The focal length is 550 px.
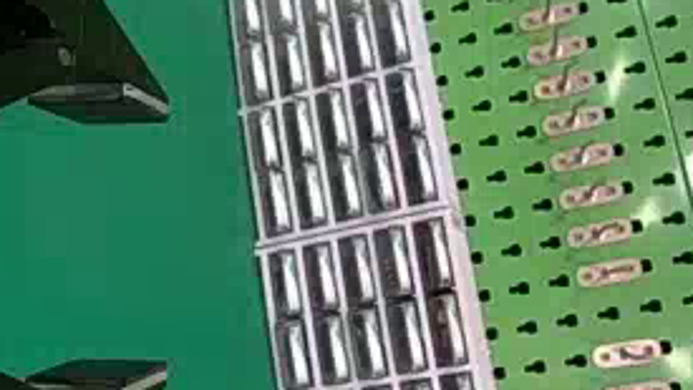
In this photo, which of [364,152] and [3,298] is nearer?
[3,298]

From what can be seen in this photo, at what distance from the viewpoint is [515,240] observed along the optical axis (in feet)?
2.236

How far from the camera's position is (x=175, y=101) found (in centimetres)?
54.7

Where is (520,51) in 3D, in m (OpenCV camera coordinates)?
(0.234, -0.192, 0.726)

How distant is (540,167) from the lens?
69.6 centimetres

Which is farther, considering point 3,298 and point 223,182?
point 223,182

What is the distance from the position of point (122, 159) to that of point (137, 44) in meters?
0.120

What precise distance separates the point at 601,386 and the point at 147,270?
0.522 meters

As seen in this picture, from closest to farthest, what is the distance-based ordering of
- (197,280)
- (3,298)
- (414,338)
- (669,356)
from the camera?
(3,298), (197,280), (414,338), (669,356)

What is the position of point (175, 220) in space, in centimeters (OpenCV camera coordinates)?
(-15.2, 2.3, 50.3)

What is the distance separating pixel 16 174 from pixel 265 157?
302mm

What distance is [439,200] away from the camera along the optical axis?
57.0cm

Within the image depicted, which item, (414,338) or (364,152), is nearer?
(414,338)

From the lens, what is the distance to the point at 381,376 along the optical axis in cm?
55.1

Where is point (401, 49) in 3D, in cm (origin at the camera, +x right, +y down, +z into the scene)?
(6.3, -16.0, 61.1)

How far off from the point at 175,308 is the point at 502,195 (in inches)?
16.82

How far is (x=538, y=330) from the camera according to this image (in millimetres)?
652

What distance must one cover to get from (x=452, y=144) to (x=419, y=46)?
0.145m

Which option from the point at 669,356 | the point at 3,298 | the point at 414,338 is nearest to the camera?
the point at 3,298

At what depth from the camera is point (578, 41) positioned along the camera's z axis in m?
0.703

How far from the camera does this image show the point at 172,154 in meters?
0.523

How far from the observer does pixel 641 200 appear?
0.640 meters

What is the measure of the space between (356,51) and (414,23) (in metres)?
0.089
